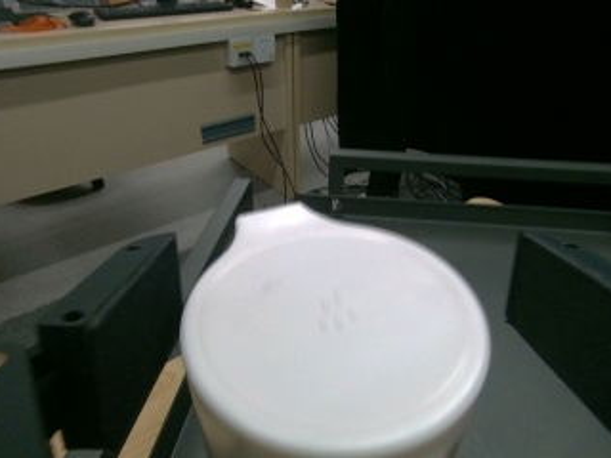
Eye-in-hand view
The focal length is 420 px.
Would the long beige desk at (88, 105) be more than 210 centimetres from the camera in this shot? No
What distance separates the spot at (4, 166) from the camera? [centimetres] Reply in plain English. The depth of the spot at (4, 166) is 112.0 centimetres.
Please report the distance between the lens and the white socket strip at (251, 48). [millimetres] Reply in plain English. The white socket strip at (251, 48) is at a depth of 1287 millimetres.
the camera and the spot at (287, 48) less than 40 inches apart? No
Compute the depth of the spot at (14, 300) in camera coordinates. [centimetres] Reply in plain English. The spot at (14, 300) sits 129.3 centimetres from the camera.
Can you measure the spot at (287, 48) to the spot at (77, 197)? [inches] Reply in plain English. Straight-line distance, the spot at (287, 48) to the spot at (77, 197): 46.6 inches.
